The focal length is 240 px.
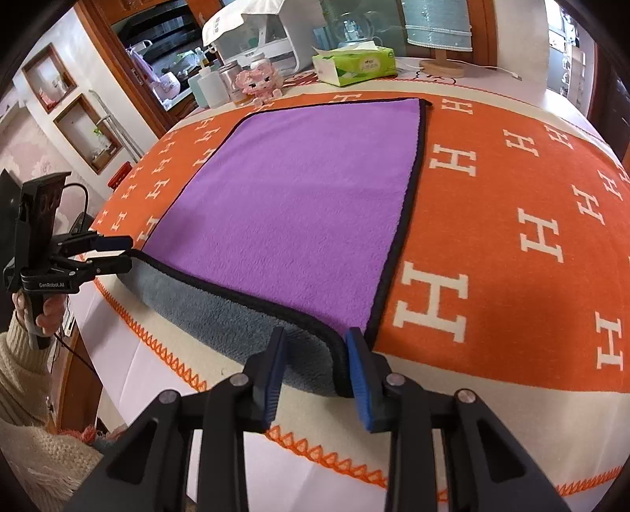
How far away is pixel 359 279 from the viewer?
155 millimetres

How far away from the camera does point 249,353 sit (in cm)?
13.5

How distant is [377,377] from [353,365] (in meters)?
0.020

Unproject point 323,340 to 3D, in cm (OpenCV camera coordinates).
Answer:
(0.4, 3.6, 12.2)

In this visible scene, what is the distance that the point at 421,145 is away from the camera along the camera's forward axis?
202 mm

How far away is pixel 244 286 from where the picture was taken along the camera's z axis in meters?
0.177

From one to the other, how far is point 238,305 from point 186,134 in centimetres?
54.6

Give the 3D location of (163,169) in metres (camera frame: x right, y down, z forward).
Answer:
(-0.311, -0.207, 0.386)

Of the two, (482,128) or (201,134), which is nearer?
(482,128)

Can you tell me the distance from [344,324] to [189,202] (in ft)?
0.803

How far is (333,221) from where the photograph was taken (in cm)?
18.4

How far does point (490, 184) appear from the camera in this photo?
165 millimetres

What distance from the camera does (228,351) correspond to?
0.467ft

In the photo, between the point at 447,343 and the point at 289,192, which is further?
the point at 289,192

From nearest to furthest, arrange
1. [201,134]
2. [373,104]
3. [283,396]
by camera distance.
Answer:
[283,396], [373,104], [201,134]

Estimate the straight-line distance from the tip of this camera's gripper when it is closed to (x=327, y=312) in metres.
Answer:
0.024

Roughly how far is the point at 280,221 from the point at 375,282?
0.317 ft

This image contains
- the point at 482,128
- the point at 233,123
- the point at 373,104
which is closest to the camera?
the point at 482,128

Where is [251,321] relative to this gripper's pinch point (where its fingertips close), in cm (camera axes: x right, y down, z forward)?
(-4.0, -0.6, 1.0)

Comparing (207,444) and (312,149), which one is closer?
(207,444)

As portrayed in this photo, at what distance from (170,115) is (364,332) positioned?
1.655 m

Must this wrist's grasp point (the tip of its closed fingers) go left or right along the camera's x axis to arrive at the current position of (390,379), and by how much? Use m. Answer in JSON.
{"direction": "right", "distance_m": 0.024}

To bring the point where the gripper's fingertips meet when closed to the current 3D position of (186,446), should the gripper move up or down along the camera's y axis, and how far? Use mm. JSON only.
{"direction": "down", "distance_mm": 17}

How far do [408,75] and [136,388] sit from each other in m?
0.635

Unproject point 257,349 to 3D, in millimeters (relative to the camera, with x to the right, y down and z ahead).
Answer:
(-34, 46, 133)

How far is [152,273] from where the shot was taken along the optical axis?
0.194 m

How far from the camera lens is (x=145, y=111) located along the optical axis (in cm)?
90.0
